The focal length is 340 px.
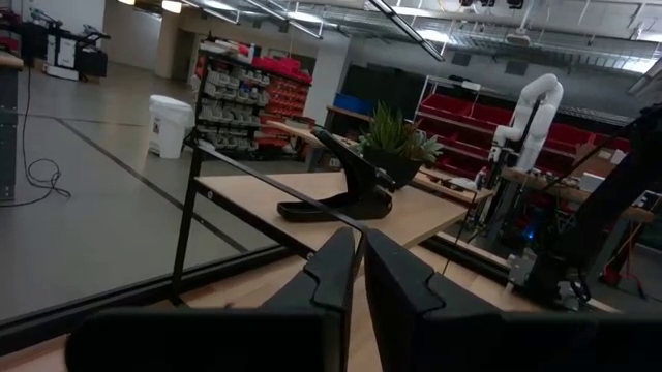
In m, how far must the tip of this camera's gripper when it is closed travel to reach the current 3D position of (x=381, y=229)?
0.249

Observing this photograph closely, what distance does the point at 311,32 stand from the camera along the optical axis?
4355 mm

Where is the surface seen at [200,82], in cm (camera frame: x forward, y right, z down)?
(363.3, -145.3, -116.8)

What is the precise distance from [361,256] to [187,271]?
26.2 centimetres

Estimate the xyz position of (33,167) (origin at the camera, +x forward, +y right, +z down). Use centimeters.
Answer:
(223.8, -202.6, -14.4)

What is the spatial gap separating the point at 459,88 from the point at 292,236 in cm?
443.4

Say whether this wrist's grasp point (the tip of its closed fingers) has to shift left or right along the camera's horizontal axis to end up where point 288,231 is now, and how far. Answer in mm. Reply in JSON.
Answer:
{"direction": "left", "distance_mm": 48}

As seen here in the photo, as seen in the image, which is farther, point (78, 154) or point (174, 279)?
point (78, 154)

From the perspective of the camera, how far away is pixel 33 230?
160.6 centimetres

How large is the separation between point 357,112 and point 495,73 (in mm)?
1745

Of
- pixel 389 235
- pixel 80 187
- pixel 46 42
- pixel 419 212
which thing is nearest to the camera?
pixel 389 235

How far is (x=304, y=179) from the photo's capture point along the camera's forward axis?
45.6 centimetres

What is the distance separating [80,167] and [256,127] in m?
2.002

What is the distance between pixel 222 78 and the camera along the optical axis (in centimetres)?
368.6

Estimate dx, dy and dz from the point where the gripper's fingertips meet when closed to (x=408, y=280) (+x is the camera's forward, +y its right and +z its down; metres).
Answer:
(-0.040, 0.005, 0.000)

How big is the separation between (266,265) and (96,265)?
4.644 ft

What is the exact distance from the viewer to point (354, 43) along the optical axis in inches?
172.04

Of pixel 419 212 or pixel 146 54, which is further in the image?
pixel 146 54

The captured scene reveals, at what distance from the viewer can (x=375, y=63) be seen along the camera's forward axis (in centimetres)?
438.1

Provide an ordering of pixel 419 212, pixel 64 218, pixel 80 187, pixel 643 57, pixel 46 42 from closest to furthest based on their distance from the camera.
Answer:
pixel 419 212
pixel 64 218
pixel 80 187
pixel 643 57
pixel 46 42

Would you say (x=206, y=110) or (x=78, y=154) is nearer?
(x=78, y=154)

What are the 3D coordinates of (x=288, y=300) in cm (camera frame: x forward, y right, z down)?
(6.1, -0.8, 2.0)

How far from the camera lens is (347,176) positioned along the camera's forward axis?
36.0cm

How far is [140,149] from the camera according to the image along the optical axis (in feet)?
10.624

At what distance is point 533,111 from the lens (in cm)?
214.6

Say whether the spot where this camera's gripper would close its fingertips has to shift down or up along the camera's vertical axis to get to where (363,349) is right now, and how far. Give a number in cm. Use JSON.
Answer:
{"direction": "down", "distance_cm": 16.6}

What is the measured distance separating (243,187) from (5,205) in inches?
84.40
